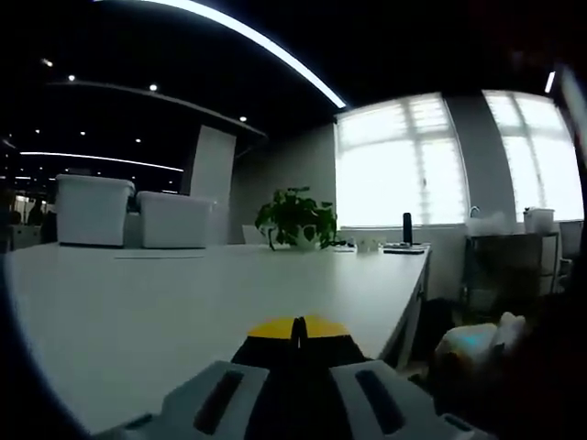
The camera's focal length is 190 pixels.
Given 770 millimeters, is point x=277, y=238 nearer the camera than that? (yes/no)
No.
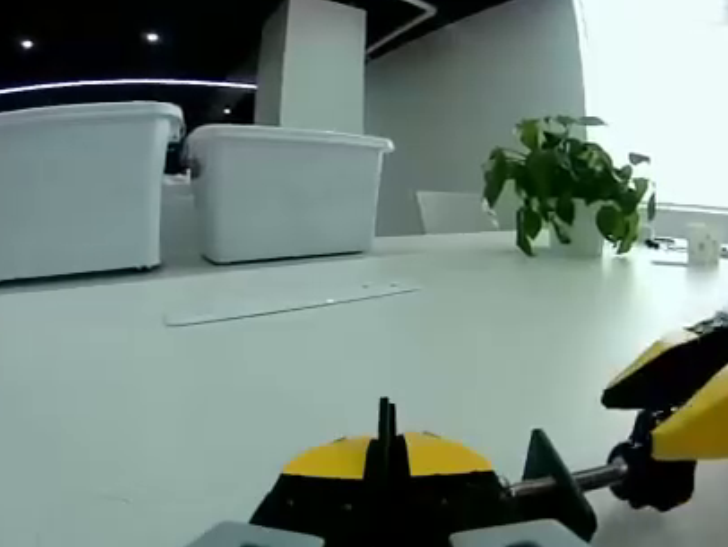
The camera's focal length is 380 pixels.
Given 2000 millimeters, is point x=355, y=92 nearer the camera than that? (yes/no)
No.
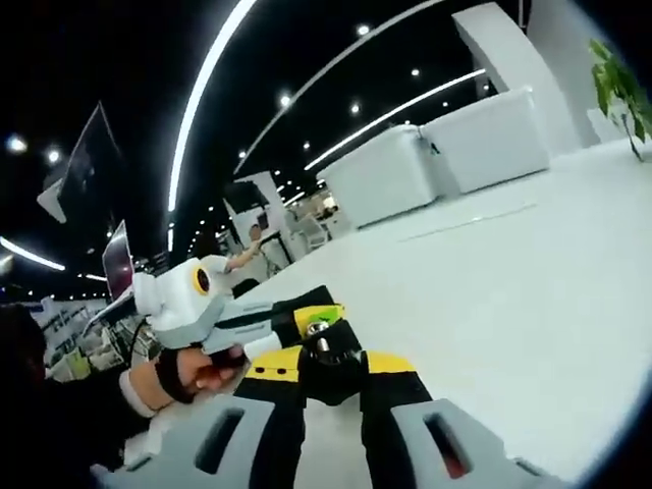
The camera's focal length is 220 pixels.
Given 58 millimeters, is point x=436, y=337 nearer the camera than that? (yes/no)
No.
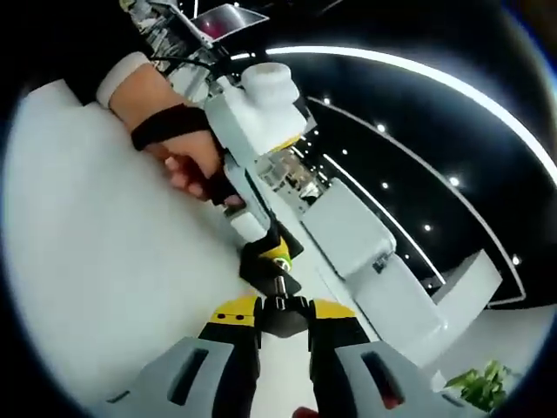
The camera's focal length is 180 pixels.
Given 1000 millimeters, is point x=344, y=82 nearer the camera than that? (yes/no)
No.
